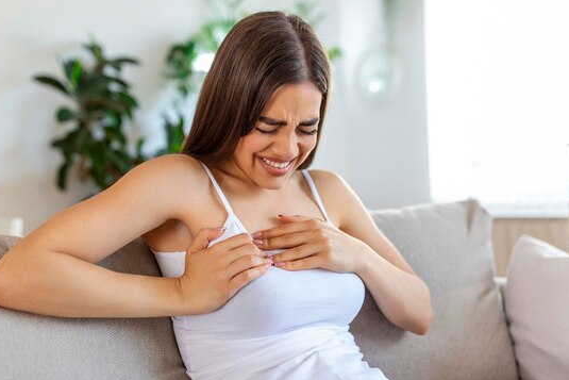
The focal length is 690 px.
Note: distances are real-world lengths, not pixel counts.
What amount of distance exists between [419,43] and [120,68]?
2104mm

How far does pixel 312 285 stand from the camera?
4.30ft

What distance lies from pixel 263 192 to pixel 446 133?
11.0 ft

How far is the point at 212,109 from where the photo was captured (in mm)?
1362

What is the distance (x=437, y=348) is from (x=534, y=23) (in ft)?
9.59

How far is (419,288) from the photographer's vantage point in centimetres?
156

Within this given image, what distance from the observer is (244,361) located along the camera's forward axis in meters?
1.27

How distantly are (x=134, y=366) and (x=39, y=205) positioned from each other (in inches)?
114

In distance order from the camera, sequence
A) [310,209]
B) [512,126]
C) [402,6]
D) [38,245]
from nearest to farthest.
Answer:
[38,245], [310,209], [512,126], [402,6]

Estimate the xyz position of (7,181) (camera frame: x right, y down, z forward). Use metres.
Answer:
(-1.54, -0.05, 3.81)

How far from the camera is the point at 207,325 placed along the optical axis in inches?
50.8

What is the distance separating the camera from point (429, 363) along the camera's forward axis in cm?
163

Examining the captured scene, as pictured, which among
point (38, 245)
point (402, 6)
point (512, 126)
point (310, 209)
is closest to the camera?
point (38, 245)

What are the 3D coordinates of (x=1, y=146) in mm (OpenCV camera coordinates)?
(-1557, -240, 3765)

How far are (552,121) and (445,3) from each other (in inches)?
45.8

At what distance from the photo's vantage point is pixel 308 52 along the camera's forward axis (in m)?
1.39

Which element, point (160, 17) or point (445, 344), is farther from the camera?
point (160, 17)

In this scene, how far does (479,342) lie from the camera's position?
5.62 ft

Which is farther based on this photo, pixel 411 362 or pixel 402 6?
pixel 402 6

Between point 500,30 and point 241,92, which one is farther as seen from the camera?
point 500,30

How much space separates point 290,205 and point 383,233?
33 centimetres

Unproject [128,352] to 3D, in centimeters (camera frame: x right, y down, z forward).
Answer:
(-29, 30, 127)

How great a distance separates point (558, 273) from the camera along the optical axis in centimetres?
167
